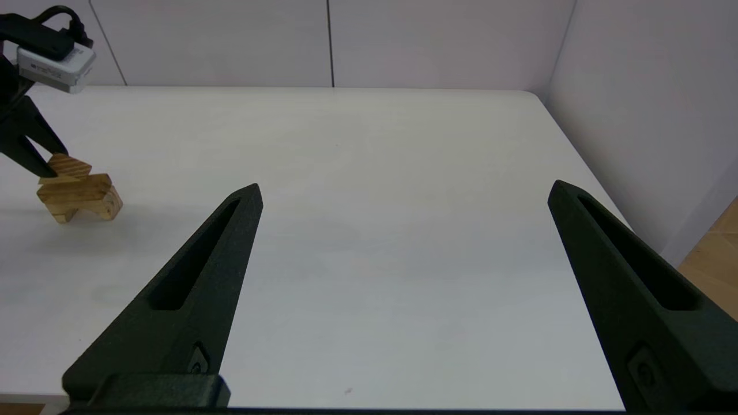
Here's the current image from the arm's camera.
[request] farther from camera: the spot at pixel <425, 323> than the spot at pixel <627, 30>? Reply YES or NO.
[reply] NO
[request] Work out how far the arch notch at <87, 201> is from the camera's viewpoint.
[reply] 436 mm
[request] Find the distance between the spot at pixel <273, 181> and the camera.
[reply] 504 mm
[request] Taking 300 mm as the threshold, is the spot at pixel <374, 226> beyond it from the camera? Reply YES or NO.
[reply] YES
